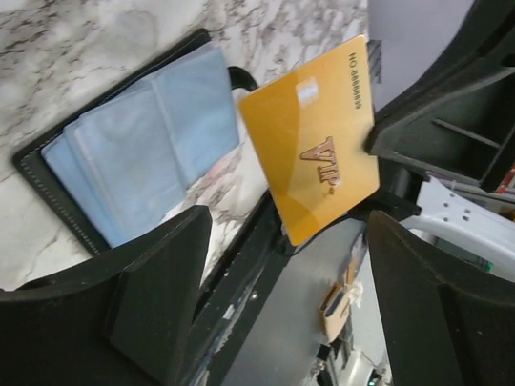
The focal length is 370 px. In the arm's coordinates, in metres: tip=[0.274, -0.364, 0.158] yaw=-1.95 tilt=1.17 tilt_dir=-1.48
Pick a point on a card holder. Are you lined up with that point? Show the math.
Card holder: at (28, 160)
Going straight down, the gripper lands at: (71, 162)
Offset right in the image ≈ -0.017 m
Offset up in the image ≈ 0.008 m
Image right, in the arm's axes = (cos(yaw), sin(yaw)) = (cos(-1.95), sin(-1.95)) = (-0.370, -0.929)
Image up, in the arm's axes = (-sin(yaw), cos(yaw)) = (0.929, -0.370)
Move = offset right · image right + offset up · image up = -0.017 · (-0.370, -0.929) + 0.008 · (0.929, -0.370) = (0.014, 0.013) m
Goal = tip + move = (0.274, -0.364) + (0.014, 0.013) = (0.288, -0.351) m
Length of the move = √(0.014² + 0.013²) = 0.019 m
Lined up (within 0.02 m)? 0.019 < 0.02, so yes
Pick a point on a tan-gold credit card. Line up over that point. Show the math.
Tan-gold credit card: at (308, 120)
Going straight down, the gripper lands at: (71, 162)
Offset right in the image ≈ 0.015 m
Offset up in the image ≈ 0.037 m
Image right, in the arm's axes = (cos(yaw), sin(yaw)) = (cos(-1.95), sin(-1.95)) = (-0.370, -0.929)
Image up, in the arm's axes = (-sin(yaw), cos(yaw)) = (0.929, -0.370)
Move = offset right · image right + offset up · image up = 0.015 · (-0.370, -0.929) + 0.037 · (0.929, -0.370) = (0.029, -0.028) m
Goal = tip + move = (0.274, -0.364) + (0.029, -0.028) = (0.303, -0.392) m
Length of the move = √(0.029² + (-0.028)²) = 0.040 m
Lined up already (within 0.02 m)? 0.040 ≥ 0.02, so no
